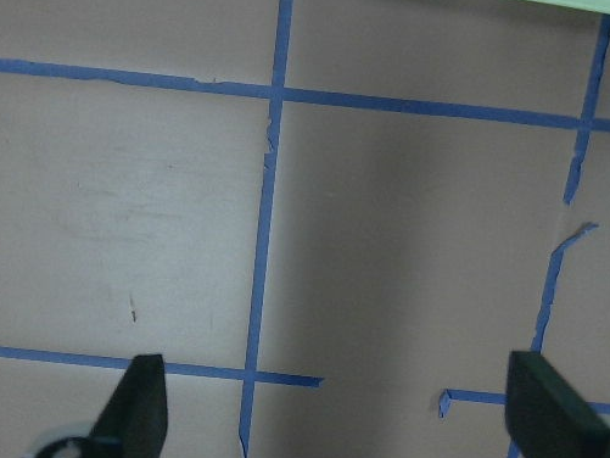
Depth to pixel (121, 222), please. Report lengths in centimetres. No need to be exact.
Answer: 45 centimetres.
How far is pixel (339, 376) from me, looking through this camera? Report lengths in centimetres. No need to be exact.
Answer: 49 centimetres.
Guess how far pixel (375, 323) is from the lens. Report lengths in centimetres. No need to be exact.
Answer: 47 centimetres.
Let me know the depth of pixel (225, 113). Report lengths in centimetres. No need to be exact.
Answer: 43 centimetres.
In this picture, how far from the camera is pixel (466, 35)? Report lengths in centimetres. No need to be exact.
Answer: 42 centimetres.
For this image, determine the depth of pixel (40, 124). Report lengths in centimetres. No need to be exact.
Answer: 43 centimetres.
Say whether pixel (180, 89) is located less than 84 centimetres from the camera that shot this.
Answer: Yep.
